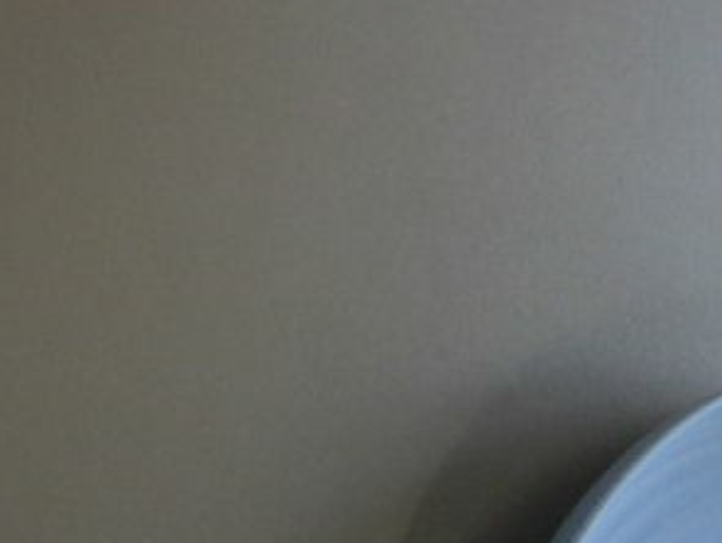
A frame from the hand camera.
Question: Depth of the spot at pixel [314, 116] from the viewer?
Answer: 28.4 centimetres

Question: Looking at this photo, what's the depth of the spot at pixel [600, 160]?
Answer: 32.7 centimetres

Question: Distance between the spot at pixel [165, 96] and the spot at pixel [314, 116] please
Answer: 4.0 centimetres

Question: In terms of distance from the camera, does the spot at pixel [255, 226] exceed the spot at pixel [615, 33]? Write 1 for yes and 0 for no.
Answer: 0

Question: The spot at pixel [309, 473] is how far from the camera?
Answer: 28.3 centimetres

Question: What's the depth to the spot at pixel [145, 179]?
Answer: 26.2 centimetres

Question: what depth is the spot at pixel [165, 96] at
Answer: 26.4 centimetres

